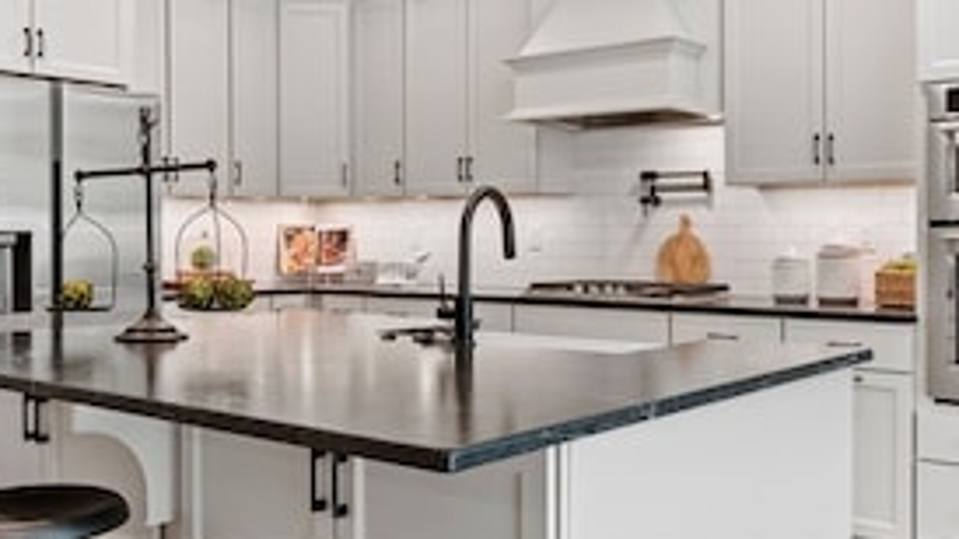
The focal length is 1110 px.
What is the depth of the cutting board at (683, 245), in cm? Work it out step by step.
Edges: (685, 213), (685, 286)
Real span ~ 32.9 cm
Span in the image = 286 - 213 = 73 px
Depth = focal length * real span / span in the image = 1110 * 32.9 / 73 = 500.3 cm
